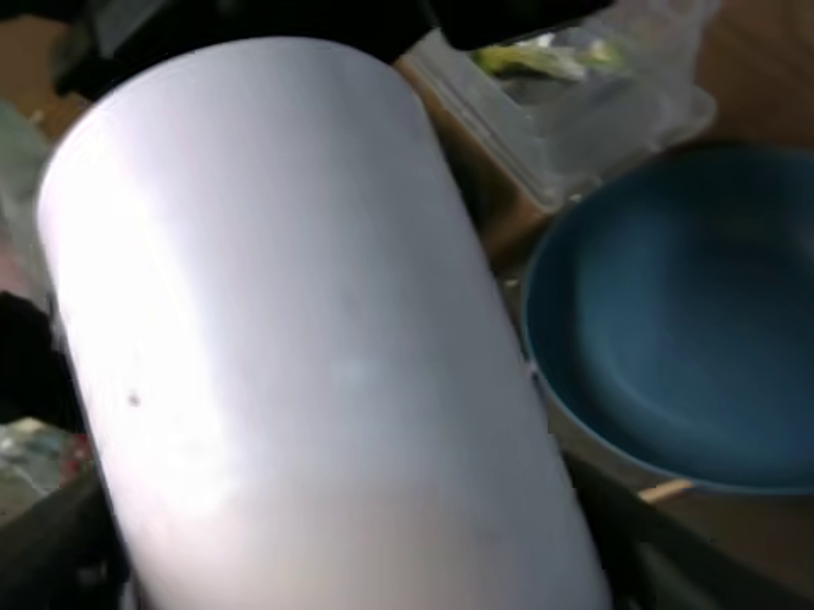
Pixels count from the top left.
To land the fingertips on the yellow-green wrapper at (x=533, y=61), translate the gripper 15.6cm right, 6.5cm up and 38.8cm forward.
